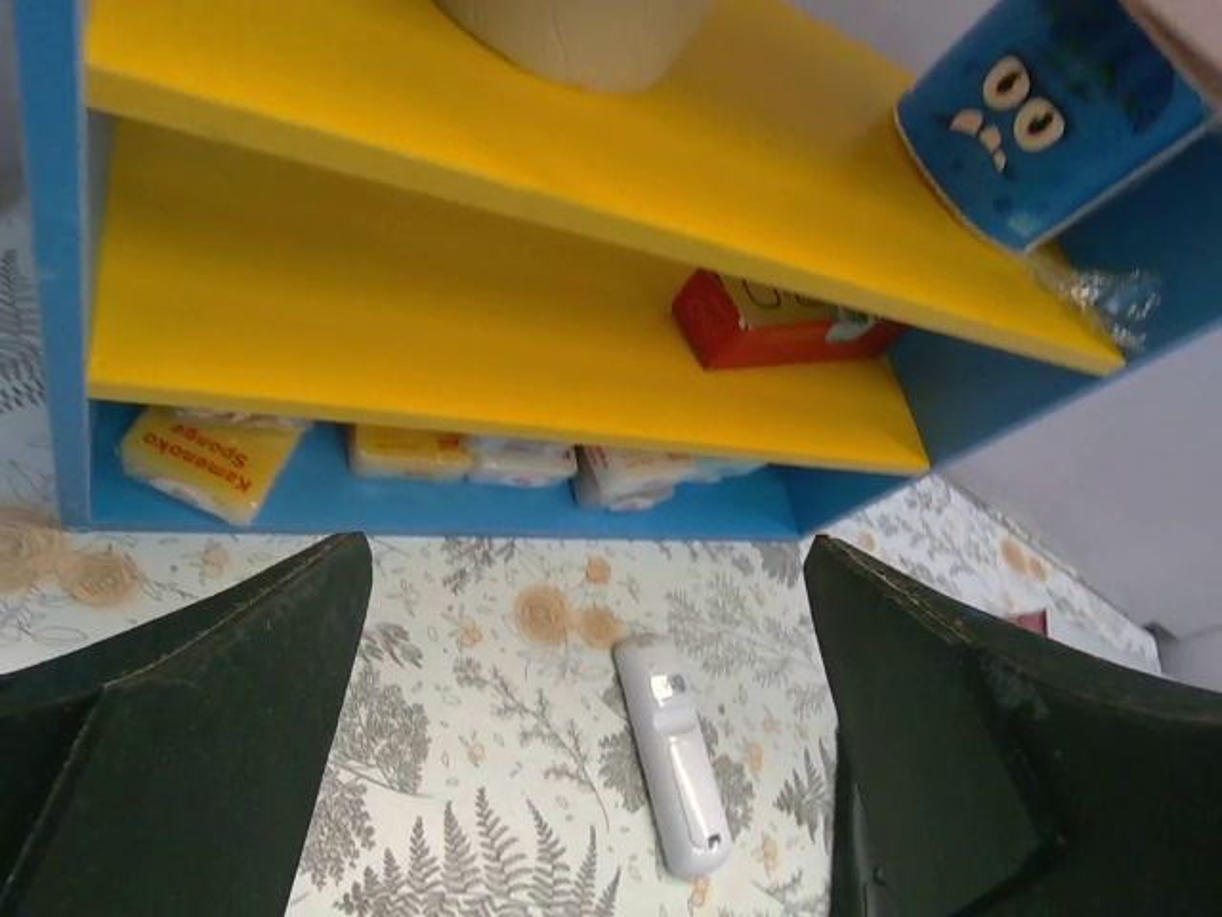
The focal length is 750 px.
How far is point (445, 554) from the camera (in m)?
0.458
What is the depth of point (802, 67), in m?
0.362
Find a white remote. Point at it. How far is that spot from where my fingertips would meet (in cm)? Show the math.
Where the fingertips would meet: at (589, 556), depth ≈ 14.9 cm
White remote: at (690, 812), depth ≈ 44.0 cm
Ahead = object depth − fingertip depth = 44.0 − 14.9 = 29.1 cm
Right of the fingertips ≈ 5.7 cm
Down from the fingertips ≈ 18.7 cm
Straight-line distance = √(ahead² + right² + down²) = √(29.1² + 5.7² + 18.7²) = 35.1 cm
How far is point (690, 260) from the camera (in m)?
0.262
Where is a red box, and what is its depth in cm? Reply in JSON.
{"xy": [736, 323], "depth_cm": 40.8}
